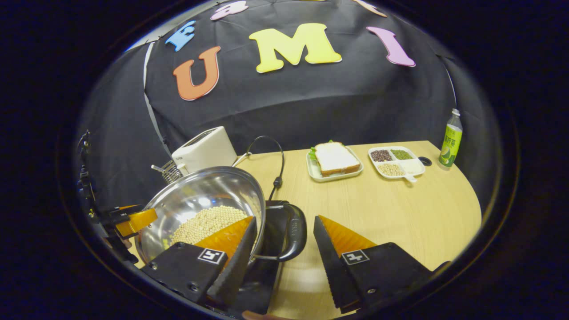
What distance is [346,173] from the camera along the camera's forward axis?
0.348 meters

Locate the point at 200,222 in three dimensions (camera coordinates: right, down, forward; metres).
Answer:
(-0.172, 0.136, 0.227)

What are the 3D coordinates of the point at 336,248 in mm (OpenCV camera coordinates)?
(36, 68, 79)

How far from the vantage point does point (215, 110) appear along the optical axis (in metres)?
0.582

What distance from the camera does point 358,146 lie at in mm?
471

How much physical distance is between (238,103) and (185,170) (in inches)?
16.27

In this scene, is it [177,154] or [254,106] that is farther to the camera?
[254,106]

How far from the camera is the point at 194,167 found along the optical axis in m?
0.346

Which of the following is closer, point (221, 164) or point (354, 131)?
point (221, 164)

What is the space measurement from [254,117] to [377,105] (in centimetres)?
56.7

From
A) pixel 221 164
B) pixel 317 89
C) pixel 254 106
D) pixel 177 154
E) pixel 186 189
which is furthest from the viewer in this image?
pixel 254 106

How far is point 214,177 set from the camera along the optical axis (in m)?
0.274

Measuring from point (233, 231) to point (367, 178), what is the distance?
0.345m

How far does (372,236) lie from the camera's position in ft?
0.631

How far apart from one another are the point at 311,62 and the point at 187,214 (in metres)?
0.727

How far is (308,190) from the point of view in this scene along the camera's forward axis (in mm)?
342

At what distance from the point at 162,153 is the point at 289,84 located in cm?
81.3

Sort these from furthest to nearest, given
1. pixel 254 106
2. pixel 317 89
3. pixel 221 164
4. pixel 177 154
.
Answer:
pixel 254 106
pixel 317 89
pixel 221 164
pixel 177 154

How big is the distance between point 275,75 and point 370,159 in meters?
0.529

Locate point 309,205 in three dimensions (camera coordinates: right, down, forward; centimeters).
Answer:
(5.3, 10.5, 30.3)

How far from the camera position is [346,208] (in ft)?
0.884

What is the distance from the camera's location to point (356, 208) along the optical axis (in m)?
0.261

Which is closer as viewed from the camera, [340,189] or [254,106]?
[340,189]
